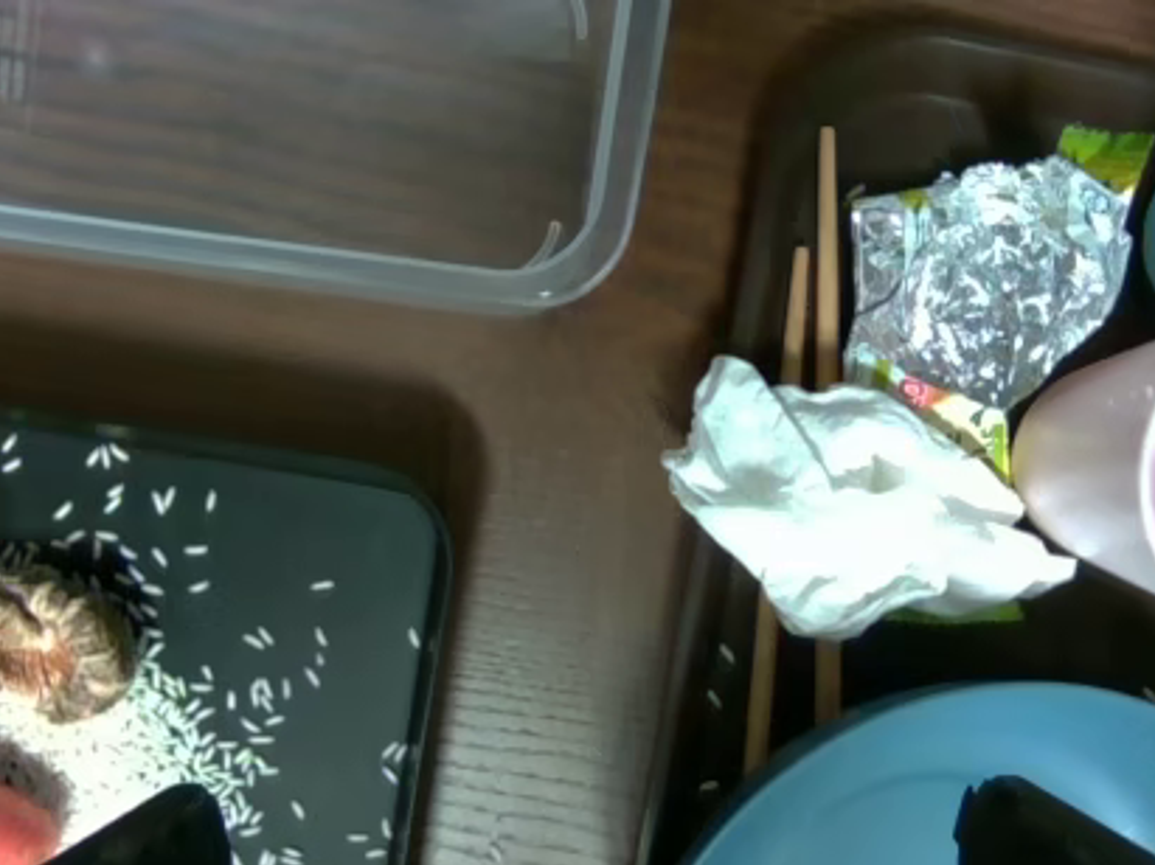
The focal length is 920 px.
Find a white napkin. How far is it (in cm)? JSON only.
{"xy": [861, 515], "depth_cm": 24.5}
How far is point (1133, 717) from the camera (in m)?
0.236
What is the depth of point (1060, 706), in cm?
23.8
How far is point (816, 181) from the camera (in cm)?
26.9
